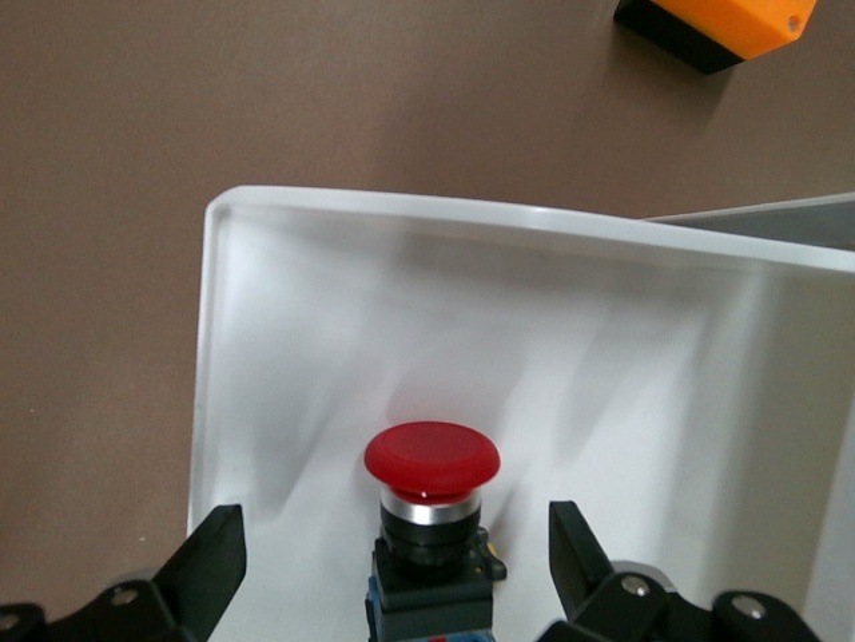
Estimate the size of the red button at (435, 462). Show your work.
Actual size: about 3.9 cm
Endpoints: (365, 462), (498, 462)
Size in pixels = 498 - 365 = 133 px
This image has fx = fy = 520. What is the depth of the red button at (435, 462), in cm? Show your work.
Distance from the camera = focal length * actual size / size in pixels = 520 * 3.9 / 133 = 15.2 cm
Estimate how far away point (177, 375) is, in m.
0.290
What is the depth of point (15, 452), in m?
0.280
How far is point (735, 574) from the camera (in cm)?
16.8
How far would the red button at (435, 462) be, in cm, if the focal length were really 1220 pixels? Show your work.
Distance from the camera = focal length * actual size / size in pixels = 1220 * 3.9 / 133 = 35.8 cm
